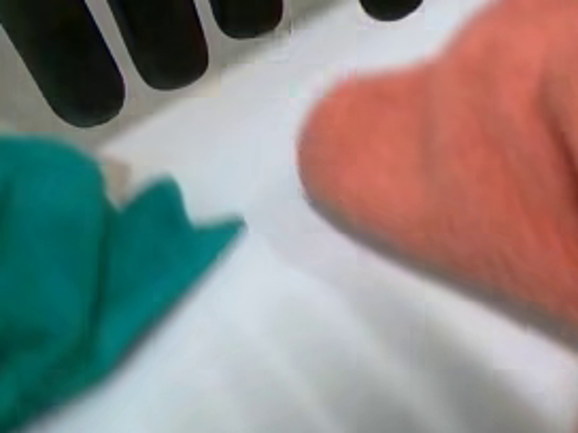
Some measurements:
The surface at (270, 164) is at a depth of 0.45 m.
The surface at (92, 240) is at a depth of 0.35 m.
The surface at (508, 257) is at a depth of 0.25 m.
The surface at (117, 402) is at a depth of 0.31 m.
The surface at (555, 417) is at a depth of 0.20 m.
